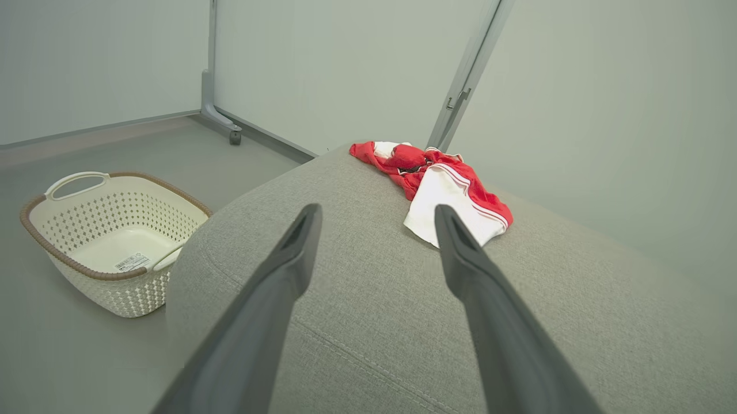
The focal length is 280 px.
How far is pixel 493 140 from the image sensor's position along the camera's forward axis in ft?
2.600

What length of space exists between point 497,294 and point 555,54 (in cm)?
81.7

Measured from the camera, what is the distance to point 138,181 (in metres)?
0.610

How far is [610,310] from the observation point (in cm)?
30.9

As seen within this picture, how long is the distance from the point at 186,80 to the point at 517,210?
3.780 feet

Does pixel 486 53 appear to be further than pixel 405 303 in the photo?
Yes

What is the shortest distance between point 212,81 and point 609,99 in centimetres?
128.0

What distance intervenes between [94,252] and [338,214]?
0.601 m

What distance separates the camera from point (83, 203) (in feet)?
1.845

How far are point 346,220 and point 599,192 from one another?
2.460 feet

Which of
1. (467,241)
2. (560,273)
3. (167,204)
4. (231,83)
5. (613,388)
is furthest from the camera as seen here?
(231,83)

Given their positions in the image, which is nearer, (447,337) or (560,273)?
(447,337)

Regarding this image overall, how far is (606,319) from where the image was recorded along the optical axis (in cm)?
29.6

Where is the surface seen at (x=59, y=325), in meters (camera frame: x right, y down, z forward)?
(-0.515, 0.208, 0.433)

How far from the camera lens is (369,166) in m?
0.475

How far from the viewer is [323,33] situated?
33.48 inches

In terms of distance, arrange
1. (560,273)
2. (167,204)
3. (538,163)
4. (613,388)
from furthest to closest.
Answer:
1. (538,163)
2. (167,204)
3. (560,273)
4. (613,388)

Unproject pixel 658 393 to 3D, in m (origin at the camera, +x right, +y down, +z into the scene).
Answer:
(0.269, 0.180, 0.243)

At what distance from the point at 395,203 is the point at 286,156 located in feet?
2.778

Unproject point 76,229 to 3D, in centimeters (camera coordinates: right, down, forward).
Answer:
(-61.9, 6.0, 56.2)

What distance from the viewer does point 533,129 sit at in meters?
0.741

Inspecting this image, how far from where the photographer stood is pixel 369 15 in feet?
2.563

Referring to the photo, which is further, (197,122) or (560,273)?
(197,122)
